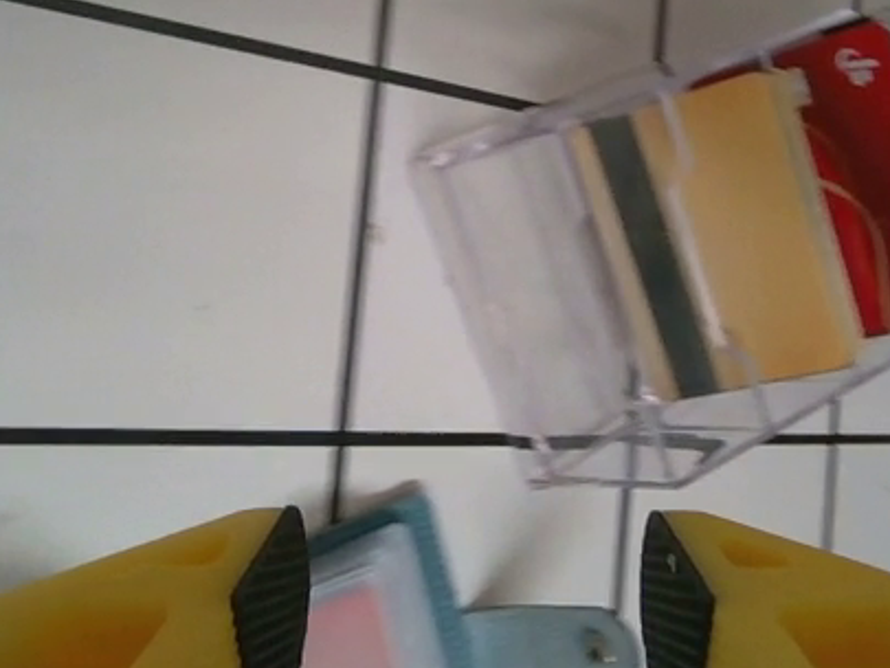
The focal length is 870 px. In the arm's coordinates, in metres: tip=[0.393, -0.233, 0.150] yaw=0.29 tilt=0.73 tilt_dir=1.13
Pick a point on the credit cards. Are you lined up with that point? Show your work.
Credit cards: at (730, 231)
Where the gripper would land if lowered vertically: (178, 399)
Offset right in the image: about 0.134 m
Offset up in the image: about 0.043 m
Image right, in the arm's axes = (cos(yaw), sin(yaw)) = (cos(0.29), sin(0.29)) = (0.958, 0.286)
Image up, in the arm's axes = (-sin(yaw), cos(yaw)) = (-0.286, 0.958)
Move = offset right * image right + offset up * image up = 0.134 * (0.958, 0.286) + 0.043 * (-0.286, 0.958) = (0.116, 0.080) m
Goal = tip + move = (0.393, -0.233) + (0.116, 0.080) = (0.509, -0.153) m
Length of the move = sqrt(0.116^2 + 0.080^2) = 0.141 m
Lined up (within 0.02 m)? 0.141 >= 0.02, so no
